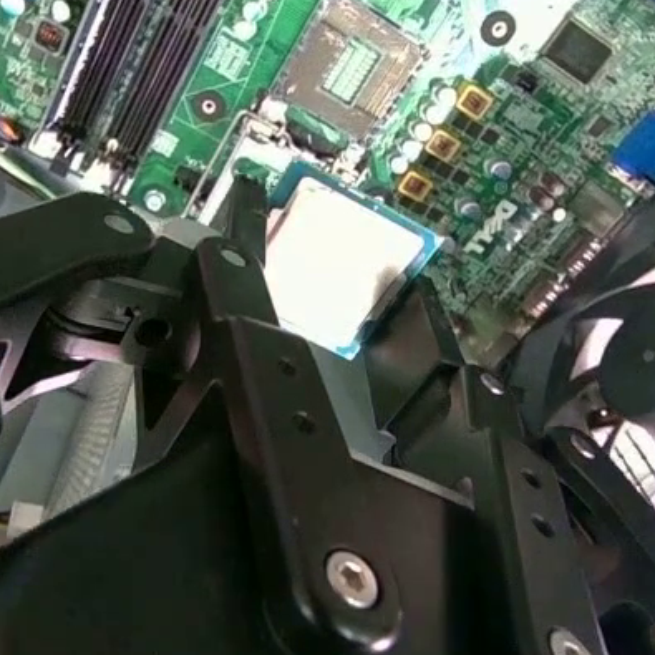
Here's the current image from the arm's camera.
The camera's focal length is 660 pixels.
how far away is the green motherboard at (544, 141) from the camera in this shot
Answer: 25 centimeters
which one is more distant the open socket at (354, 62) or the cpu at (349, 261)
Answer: the open socket
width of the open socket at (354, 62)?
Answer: 4 centimeters
